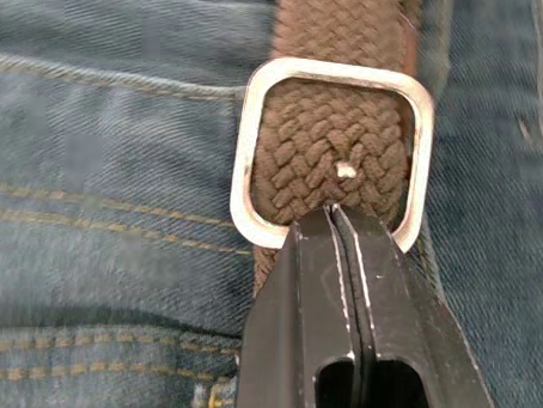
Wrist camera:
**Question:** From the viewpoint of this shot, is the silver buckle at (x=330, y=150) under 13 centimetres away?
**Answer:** Yes.

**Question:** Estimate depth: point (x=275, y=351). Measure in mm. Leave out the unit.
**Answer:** 61

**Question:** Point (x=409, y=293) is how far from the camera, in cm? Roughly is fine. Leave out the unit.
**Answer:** 7

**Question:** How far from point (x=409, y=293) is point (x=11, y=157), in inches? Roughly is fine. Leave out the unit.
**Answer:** 4

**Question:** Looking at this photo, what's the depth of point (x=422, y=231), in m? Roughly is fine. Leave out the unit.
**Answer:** 0.12

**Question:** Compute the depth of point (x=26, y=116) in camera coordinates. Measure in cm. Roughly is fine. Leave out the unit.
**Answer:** 12

